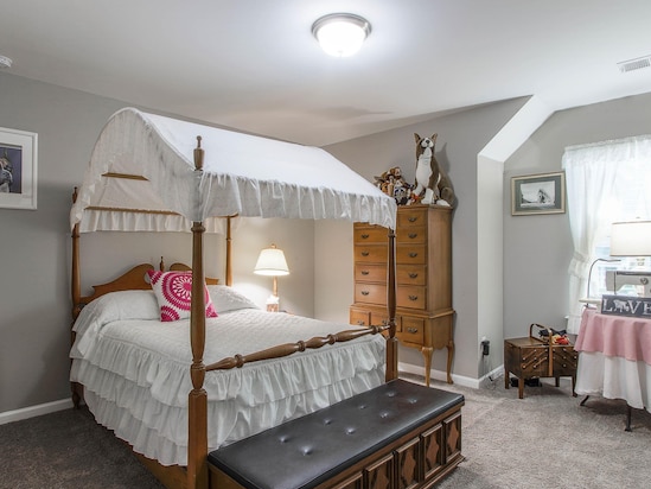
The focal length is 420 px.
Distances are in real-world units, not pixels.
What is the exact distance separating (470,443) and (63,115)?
3.90 m

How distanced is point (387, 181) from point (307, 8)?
2297mm

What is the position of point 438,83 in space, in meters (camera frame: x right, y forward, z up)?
(0.89, 3.32, 1.27)

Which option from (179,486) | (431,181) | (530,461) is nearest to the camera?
(179,486)

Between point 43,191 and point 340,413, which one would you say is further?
point 43,191

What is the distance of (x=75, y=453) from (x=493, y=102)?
4169 millimetres

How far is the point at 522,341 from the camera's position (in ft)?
12.4

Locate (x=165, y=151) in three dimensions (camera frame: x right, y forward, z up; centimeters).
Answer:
(-73, 191, 42)

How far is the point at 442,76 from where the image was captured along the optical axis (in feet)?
10.4

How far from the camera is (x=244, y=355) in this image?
2121 mm

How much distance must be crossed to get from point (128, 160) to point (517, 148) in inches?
141

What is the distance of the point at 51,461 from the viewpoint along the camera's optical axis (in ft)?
8.32

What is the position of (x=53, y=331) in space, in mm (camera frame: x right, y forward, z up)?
(-2139, 3290, -686)

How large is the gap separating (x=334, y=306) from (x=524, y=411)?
7.89 feet

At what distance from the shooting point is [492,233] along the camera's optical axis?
4.18 meters

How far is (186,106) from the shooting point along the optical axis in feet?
12.6

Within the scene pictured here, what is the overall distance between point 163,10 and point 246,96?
1.32 m

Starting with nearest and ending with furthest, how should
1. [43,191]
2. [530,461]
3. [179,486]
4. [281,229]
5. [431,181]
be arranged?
[179,486]
[530,461]
[43,191]
[431,181]
[281,229]

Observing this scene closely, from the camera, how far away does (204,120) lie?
13.9ft

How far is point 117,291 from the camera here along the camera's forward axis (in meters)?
3.46

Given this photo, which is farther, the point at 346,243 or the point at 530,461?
the point at 346,243

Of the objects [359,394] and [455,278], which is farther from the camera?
[455,278]

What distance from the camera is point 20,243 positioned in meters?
3.14
